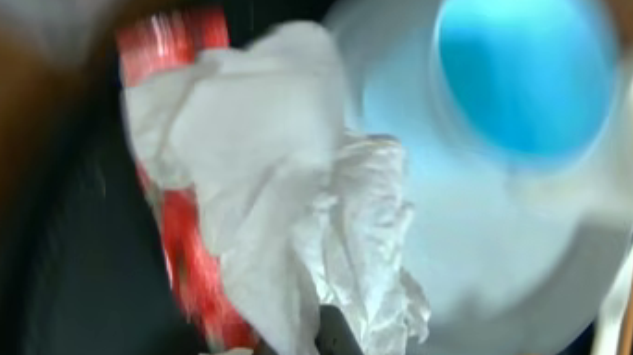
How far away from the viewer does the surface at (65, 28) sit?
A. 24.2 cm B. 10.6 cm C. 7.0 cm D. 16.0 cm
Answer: A. 24.2 cm
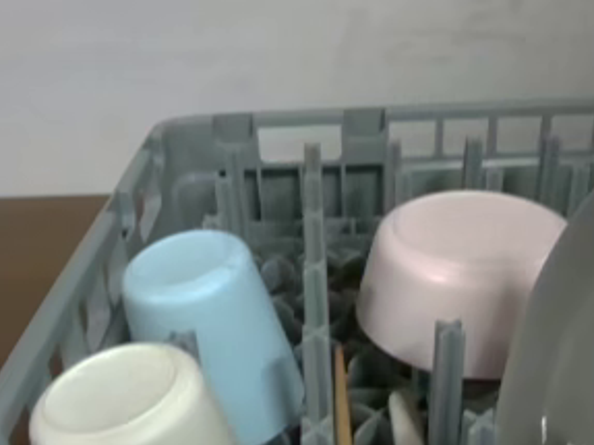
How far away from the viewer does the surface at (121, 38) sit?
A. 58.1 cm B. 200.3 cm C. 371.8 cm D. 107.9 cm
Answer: A. 58.1 cm
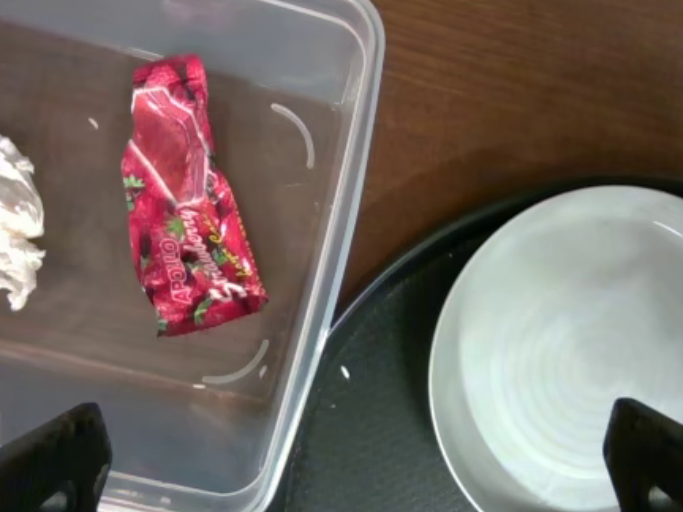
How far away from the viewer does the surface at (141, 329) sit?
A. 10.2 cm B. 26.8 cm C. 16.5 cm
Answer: B. 26.8 cm
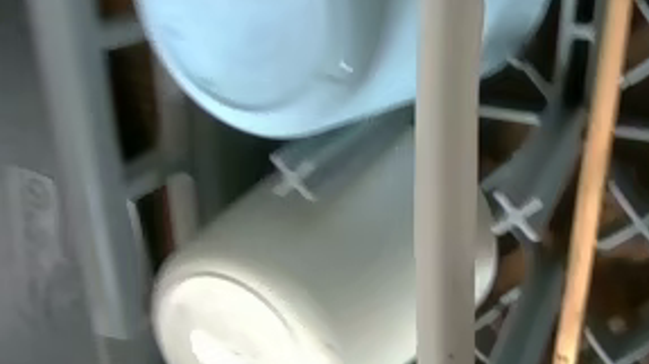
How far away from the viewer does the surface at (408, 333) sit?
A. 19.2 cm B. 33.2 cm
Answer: A. 19.2 cm
